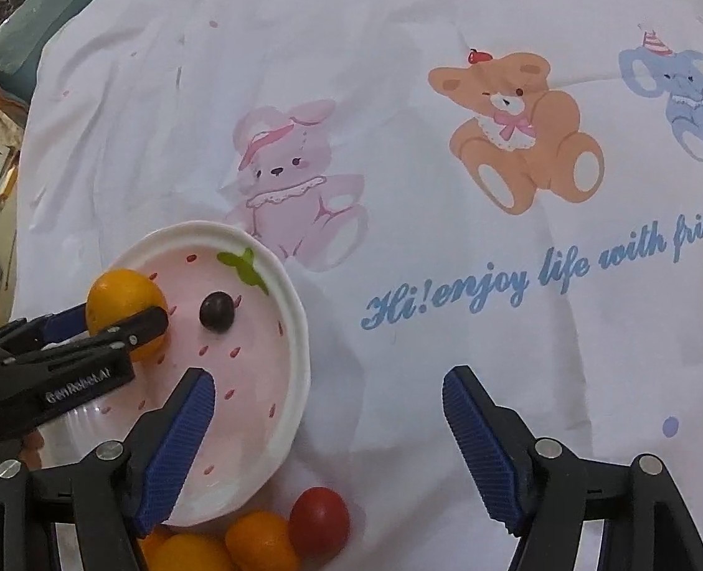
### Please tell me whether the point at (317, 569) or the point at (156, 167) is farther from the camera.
point at (156, 167)

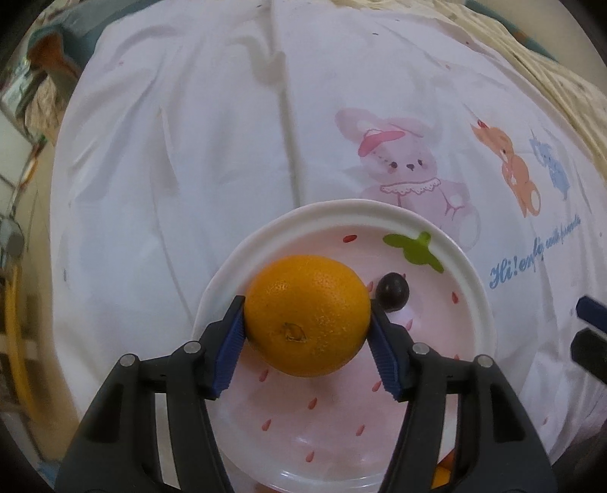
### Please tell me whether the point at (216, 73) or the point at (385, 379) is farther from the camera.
point at (216, 73)

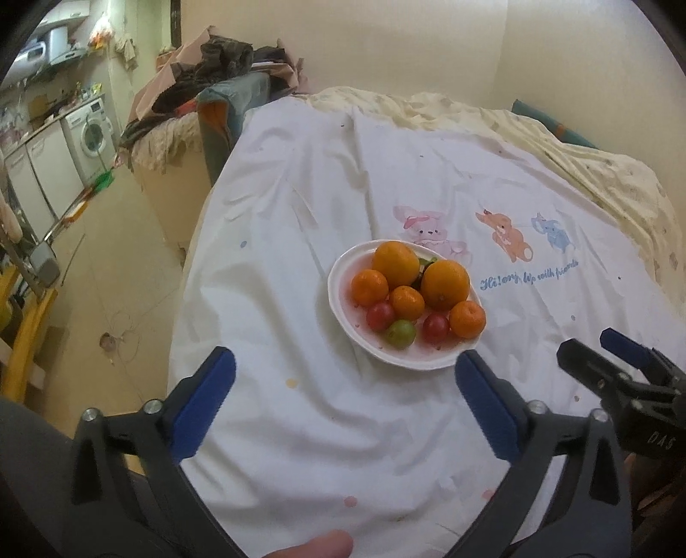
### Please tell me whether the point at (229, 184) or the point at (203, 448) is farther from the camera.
point at (229, 184)

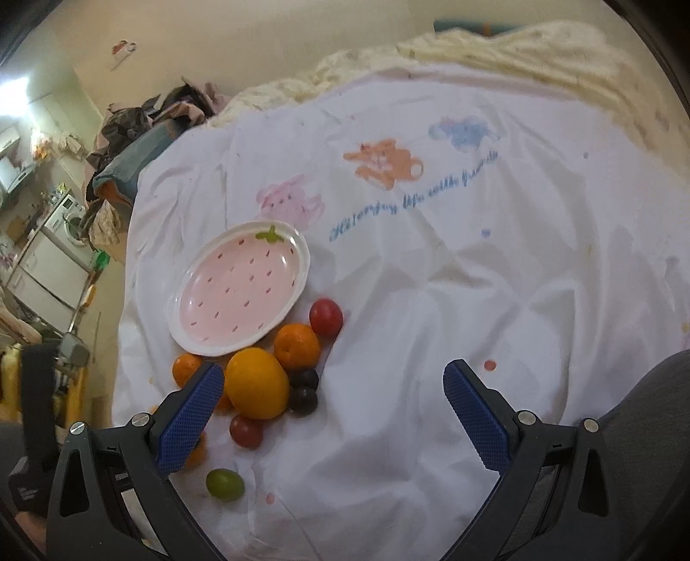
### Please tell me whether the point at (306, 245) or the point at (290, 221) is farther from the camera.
point at (290, 221)

